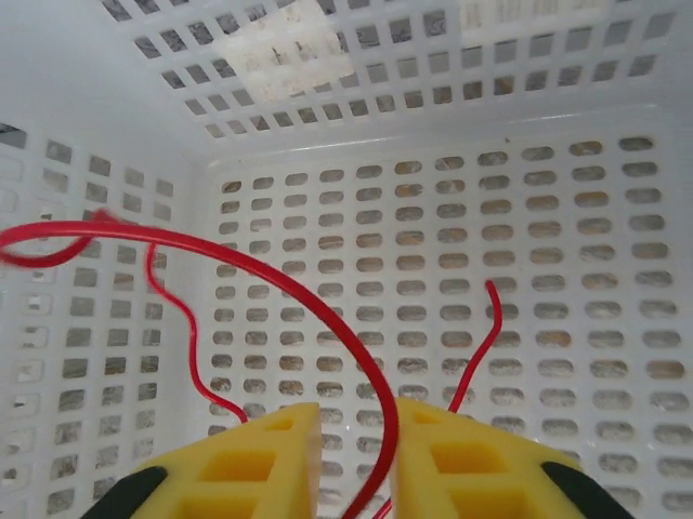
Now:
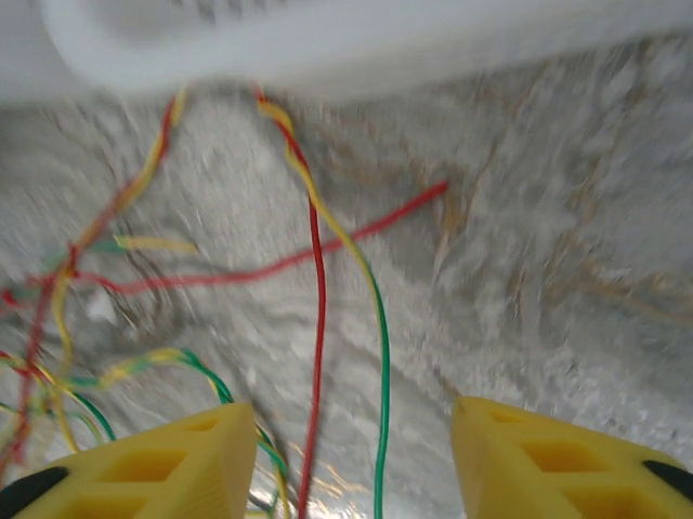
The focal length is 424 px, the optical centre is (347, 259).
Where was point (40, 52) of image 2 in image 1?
out of view
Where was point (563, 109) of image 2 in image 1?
out of view
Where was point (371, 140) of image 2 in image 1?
out of view
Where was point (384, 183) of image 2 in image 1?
out of view
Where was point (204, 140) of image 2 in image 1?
out of view
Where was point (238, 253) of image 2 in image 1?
out of view
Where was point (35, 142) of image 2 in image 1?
out of view
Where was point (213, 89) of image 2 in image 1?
out of view
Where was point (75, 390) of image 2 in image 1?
out of view
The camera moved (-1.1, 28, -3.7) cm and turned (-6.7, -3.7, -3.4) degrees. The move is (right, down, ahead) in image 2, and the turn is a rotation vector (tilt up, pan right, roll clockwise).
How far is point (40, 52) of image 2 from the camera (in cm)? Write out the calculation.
Match in image 1: out of view, so can't triangulate
Depth: about 26.4 cm
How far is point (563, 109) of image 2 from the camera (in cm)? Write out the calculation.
Match in image 1: out of view, so can't triangulate
Depth: about 16.5 cm
